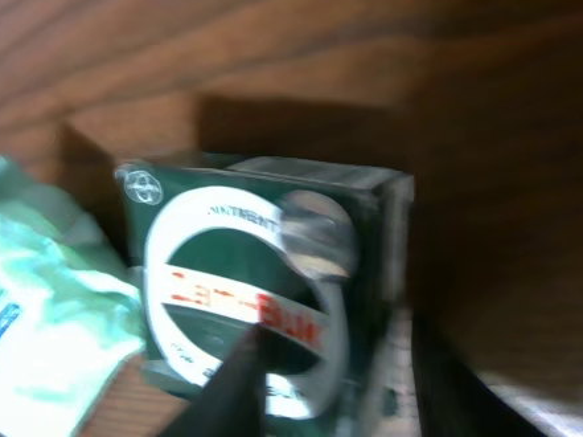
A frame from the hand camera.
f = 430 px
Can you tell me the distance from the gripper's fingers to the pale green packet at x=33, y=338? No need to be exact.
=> about 9 cm
